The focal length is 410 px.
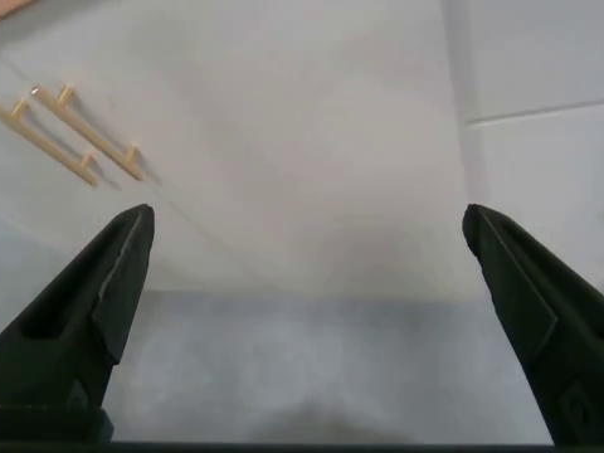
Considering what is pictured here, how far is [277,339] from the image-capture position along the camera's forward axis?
947mm

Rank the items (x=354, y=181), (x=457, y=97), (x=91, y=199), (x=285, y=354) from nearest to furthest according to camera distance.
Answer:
(x=457, y=97) < (x=354, y=181) < (x=91, y=199) < (x=285, y=354)

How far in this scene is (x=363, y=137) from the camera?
409 mm

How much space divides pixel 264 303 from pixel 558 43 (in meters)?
0.824

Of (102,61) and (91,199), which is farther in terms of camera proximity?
(91,199)

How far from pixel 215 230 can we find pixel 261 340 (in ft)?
1.301

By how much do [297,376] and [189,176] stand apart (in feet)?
1.770

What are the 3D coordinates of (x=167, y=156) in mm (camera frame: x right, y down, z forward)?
(-166, -86, 501)

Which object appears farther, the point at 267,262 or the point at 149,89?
the point at 267,262

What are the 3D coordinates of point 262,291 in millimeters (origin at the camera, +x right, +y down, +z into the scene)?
(-86, 140, 888)

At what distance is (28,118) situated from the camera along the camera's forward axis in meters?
0.473

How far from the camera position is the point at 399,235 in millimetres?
567

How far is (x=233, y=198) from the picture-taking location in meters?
0.560

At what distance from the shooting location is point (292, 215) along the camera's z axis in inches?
22.52

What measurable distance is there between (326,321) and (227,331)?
0.261 meters

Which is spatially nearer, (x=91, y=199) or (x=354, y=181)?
(x=354, y=181)

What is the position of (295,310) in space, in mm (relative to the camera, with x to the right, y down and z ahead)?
(-17, 195, 966)

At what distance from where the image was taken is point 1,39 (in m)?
0.374

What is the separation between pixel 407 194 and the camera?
1.575 ft

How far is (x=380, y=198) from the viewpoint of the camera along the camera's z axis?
1.624 feet

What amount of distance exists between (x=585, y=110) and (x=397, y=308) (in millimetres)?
592

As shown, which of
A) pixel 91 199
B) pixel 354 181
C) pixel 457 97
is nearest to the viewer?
pixel 457 97

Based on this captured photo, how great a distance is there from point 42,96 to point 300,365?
69.6cm
